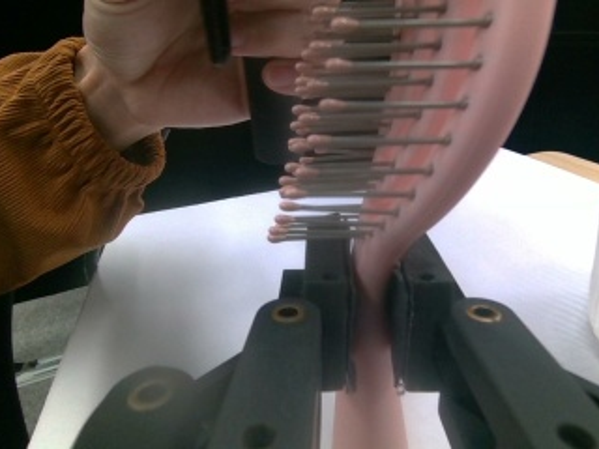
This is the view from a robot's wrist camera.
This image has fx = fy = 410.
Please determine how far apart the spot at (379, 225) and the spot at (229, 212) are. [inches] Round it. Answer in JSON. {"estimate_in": 16}
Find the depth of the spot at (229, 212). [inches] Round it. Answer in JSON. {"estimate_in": 19}
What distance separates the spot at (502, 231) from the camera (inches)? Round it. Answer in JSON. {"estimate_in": 14}
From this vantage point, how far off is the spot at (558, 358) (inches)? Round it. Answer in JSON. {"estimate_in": 9}
